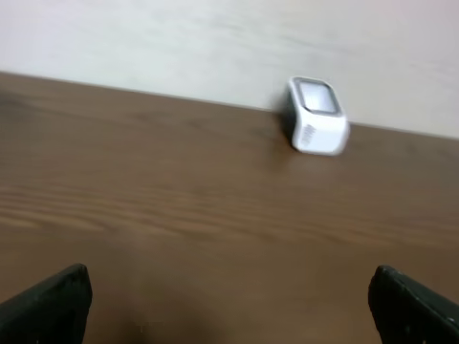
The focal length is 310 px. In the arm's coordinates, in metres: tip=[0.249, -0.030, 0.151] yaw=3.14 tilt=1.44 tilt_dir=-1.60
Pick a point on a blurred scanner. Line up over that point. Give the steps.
Blurred scanner: pixel (316, 115)
Spot straight below the gripper: below the image
Error right in the image: about 0.159 m
Error up in the image: about 0.393 m
Image right, in the arm's axes = (cos(yaw), sin(yaw)) = (cos(3.14), sin(3.14)) = (-1.000, 0.002)
Image up, in the arm's axes = (-sin(yaw), cos(yaw)) = (-0.002, -1.000)
Move = error right * image right + error up * image up = 0.159 * (-1.000, 0.002) + 0.393 * (-0.002, -1.000) = (-0.160, -0.393) m
Goal = tip + move = (0.249, -0.030) + (-0.160, -0.393) = (0.089, -0.423) m
Length of the move = sqrt((-0.160)^2 + (-0.393)^2) = 0.424 m
Lined up before moving (within 0.02 m)? 0.424 >= 0.02, so no
